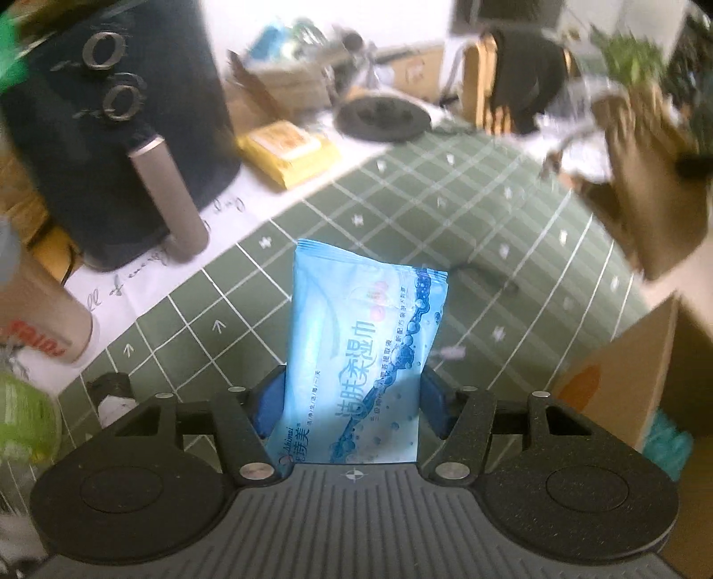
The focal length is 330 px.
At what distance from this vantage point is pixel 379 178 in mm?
410

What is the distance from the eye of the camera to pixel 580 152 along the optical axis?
51.2 centimetres

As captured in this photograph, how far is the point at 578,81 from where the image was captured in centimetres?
45.7

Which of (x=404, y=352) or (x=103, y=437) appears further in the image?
(x=404, y=352)

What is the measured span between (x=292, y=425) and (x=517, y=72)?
705 mm

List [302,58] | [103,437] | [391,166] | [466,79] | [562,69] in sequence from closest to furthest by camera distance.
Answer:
[103,437] < [302,58] < [391,166] < [466,79] < [562,69]

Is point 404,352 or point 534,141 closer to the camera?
point 404,352

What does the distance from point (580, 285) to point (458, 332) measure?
0.188m

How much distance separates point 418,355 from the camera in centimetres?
14.4

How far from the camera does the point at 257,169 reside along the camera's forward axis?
1.356 ft

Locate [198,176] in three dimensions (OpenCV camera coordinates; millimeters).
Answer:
(-177, -138, 331)

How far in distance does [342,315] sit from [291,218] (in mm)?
255

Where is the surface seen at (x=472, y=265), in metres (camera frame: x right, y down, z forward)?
(0.130, -0.035, 0.344)

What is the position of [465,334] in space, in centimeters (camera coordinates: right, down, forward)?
(10.7, 3.6, 30.5)

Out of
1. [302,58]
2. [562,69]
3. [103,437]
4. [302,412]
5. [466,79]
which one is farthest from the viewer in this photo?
[562,69]

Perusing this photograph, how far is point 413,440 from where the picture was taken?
13.4 cm

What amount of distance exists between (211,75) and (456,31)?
108.6 cm

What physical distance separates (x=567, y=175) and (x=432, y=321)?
23.30 inches

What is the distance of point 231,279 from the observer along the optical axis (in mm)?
329

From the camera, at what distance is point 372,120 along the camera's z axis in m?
0.461

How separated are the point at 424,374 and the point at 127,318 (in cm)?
32.3

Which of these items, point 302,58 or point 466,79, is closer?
point 302,58

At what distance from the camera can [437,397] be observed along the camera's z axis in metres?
0.113
